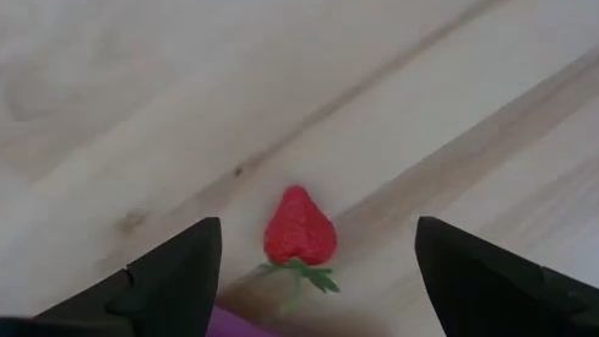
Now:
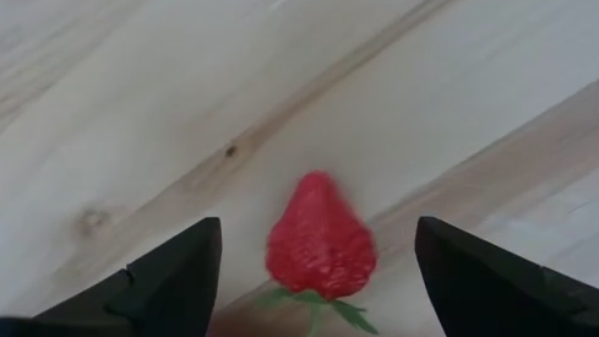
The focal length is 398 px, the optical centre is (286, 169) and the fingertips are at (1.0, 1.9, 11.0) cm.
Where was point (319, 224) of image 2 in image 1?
[299, 219]
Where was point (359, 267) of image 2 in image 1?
[326, 246]
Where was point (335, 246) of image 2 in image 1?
[310, 233]
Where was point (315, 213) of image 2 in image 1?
[296, 212]
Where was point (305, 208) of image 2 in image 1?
[289, 209]
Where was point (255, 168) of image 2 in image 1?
[254, 183]
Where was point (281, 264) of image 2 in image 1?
[274, 245]
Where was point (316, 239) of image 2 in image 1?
[297, 229]
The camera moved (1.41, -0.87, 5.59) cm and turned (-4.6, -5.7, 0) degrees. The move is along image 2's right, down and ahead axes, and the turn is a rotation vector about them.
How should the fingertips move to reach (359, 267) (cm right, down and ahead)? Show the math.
Same point in image 1: (326, 246)
Lens distortion: small
With the camera's turn undone = (326, 246) rotated by (4.6, 5.7, 0) degrees = (366, 214)
Parallax in y = 214 - 267 = -53 px
Pixels from centre = 214 - 169 = 45 px
Depth = (focal length * move down - pixels from centre * move ahead) / parallax = (398 * (-0.87) - 45 * 5.59) / (-53) = (-346.26 - 251.55) / (-53) = -597.81 / (-53) = 11.3 cm
Right of the camera = (x - centre x) * depth / focal length = (359 - 286) * 11.3 / 398 = 2.1 cm
Down from the camera = (y - centre y) * depth / focal length = (267 - 169) * 11.3 / 398 = 2.8 cm
From the fingertips = (right, down, depth) - fingertips = (2.1, 2.8, 11.3) - (1.0, 1.9, 11.0) = (1.1, 0.9, 0.3) cm
Between the fingers? yes
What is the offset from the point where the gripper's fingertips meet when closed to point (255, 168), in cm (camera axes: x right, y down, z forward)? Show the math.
Same point in image 1: (254, 183)
Lens distortion: small
With the camera's turn undone = (254, 183) rotated by (4.6, 5.7, 0) degrees = (294, 151)
Parallax in x = 294 - 255 = 39 px
Pixels from centre = 294 - 286 = 8 px
Depth = (focal length * move right - pixels from centre * move ahead) / parallax = (398 * 1.41 - 8 * 5.59) / 39 = (561.18 - 44.72) / 39 = 516.46 / 39 = 13.2 cm
Right of the camera = (x - centre x) * depth / focal length = (255 - 286) * 13.2 / 398 = -1.0 cm
Down from the camera = (y - centre y) * depth / focal length = (168 - 169) * 13.2 / 398 = 0.0 cm
From the fingertips = (right, down, depth) - fingertips = (-1.0, 0.0, 13.2) - (1.0, 1.9, 11.0) = (-2.0, -1.9, 2.2) cm
Between the fingers? no
